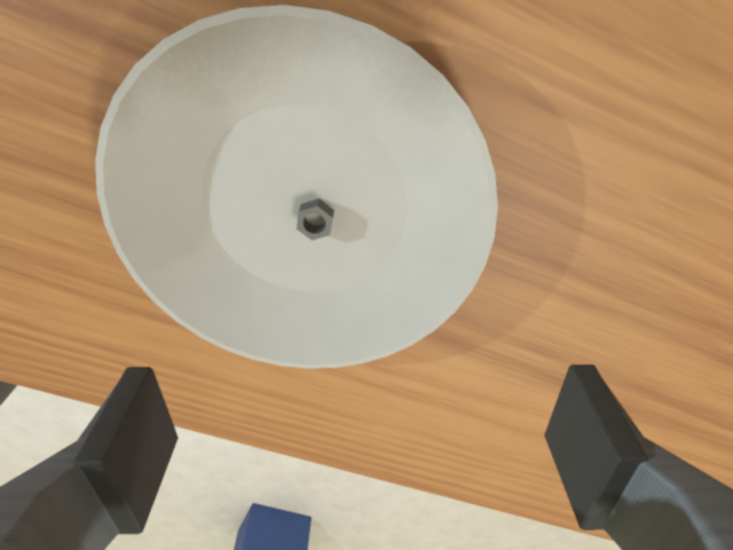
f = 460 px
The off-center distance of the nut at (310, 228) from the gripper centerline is 1.0 inches left.
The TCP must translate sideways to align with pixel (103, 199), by 4.3 inches left.
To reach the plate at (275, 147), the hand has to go left.
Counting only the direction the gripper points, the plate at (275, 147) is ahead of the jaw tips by 4.9 inches.
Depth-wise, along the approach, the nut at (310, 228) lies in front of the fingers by 4.7 inches.
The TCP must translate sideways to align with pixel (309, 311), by 1.1 inches left.
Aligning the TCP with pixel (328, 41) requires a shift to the left.
